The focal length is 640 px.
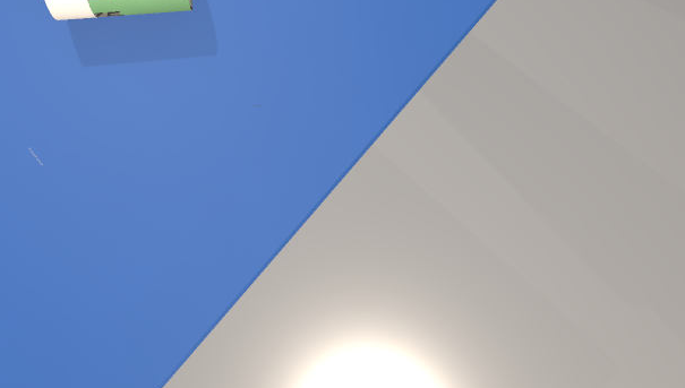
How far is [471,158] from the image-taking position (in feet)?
3.466

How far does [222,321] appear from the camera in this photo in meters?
1.036

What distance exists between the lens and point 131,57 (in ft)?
0.876

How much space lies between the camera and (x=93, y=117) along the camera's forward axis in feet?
0.880

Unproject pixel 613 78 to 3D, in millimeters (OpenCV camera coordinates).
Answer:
(465, -199, 1072)

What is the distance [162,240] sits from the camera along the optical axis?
278 mm

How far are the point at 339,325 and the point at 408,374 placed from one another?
0.498ft

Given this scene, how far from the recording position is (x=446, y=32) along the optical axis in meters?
0.283

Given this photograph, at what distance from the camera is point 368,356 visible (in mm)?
1078

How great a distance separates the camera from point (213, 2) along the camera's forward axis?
268 millimetres

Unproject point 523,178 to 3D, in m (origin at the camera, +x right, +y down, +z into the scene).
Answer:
(0.308, -0.027, 1.074)

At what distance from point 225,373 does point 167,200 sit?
0.830 metres

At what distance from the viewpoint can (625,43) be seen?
3.499ft

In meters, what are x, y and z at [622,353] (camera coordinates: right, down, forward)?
(0.511, 0.292, 1.145)

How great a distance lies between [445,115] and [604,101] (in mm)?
285

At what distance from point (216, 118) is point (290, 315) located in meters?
0.809
